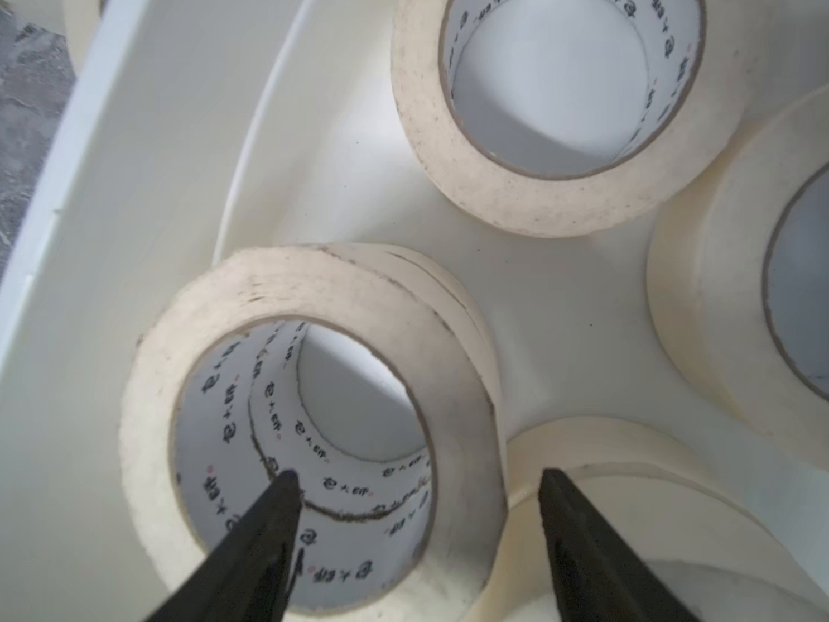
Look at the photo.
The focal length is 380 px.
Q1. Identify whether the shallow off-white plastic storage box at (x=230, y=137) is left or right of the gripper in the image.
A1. It's left for the shallow off-white plastic storage box at (x=230, y=137).

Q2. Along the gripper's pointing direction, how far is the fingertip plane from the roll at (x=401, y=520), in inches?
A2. About 0.7 inches.

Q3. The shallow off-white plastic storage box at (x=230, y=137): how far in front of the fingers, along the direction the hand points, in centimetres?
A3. I'd say 7.6 centimetres.

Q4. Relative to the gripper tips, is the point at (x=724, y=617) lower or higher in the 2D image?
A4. The point at (x=724, y=617) is lower in the 2D image.

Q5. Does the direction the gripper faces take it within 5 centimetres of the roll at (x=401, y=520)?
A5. Yep.

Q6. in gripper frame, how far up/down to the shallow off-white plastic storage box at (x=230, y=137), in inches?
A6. The up/down move of the end effector in its own frame that lines it up with the shallow off-white plastic storage box at (x=230, y=137) is 2.8 inches up.

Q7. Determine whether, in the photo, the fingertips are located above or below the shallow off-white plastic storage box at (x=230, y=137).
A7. The fingertips appear below the shallow off-white plastic storage box at (x=230, y=137) in the photo.

